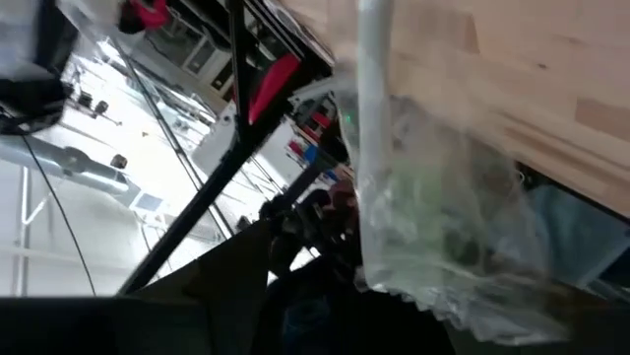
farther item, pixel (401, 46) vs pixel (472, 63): pixel (401, 46)
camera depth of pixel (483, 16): 9 inches
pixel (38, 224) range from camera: 116 inches
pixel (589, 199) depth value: 14 inches
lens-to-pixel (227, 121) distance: 187 inches
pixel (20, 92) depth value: 18 inches
